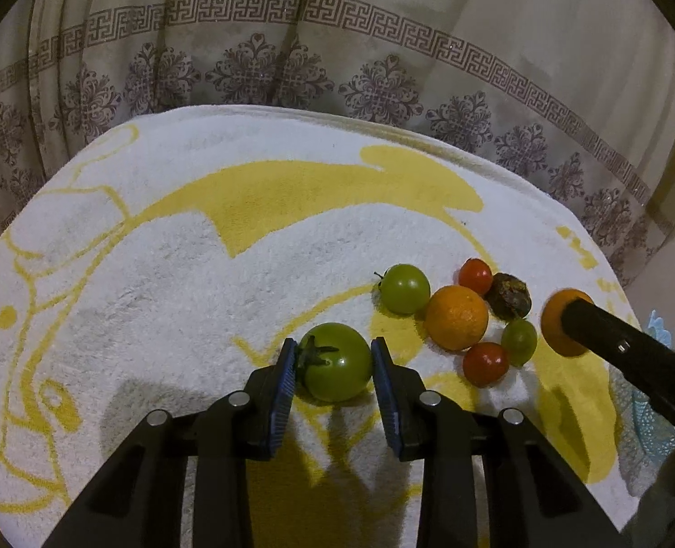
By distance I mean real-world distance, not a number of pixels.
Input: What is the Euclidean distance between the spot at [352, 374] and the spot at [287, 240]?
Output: approx. 100 mm
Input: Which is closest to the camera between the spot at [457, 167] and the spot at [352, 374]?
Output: the spot at [352, 374]
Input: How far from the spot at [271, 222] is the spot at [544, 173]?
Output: approx. 589 mm
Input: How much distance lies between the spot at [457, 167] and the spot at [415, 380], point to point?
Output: approx. 351 mm
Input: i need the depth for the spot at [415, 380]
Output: approx. 91 mm
